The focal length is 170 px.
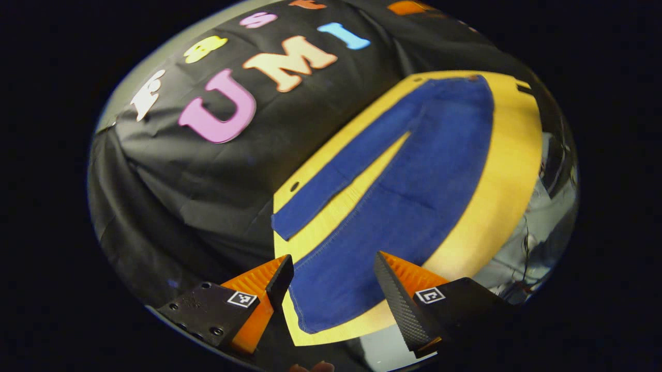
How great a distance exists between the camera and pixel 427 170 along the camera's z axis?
0.869ft

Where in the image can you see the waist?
[465,88]

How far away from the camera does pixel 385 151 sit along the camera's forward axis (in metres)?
0.403

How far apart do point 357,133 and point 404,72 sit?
2.111ft

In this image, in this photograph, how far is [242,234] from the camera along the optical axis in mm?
754

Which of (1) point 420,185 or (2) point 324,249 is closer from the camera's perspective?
(1) point 420,185

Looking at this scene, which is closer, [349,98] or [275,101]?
[275,101]

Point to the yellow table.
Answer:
(512, 154)

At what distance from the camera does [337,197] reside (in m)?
0.426

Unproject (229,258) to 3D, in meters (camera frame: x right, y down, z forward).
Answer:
(-0.499, 0.383, 0.637)

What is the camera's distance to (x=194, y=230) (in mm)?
590

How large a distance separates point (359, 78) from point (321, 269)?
0.862 metres

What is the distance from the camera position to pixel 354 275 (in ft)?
0.755

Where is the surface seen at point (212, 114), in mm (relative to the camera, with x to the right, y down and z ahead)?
(-474, -341, 470)

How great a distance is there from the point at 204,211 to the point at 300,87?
0.773 m

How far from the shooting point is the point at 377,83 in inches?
26.22

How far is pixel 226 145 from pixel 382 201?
25.09 inches

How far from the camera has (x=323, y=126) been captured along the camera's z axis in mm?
686

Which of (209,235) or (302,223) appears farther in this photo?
(209,235)
